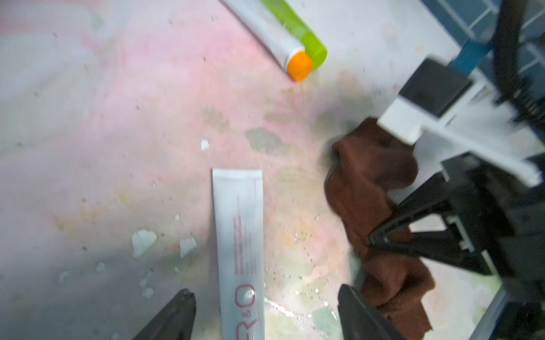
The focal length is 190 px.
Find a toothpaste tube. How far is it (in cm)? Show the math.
Pixel: (238, 250)
Edges: (217, 254), (263, 253)
Size in the image = √((263 - 217)² + (254 - 253)²) = 46 px
True size ≈ 4.0 cm
Distance = focal length · true size / size in the image = 190 · 4.0 / 46 = 16.5 cm
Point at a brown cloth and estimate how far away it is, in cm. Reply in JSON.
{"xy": [368, 176], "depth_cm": 19.6}
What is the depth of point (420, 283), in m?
0.17
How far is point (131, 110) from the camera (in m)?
0.18
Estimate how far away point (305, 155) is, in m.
0.21
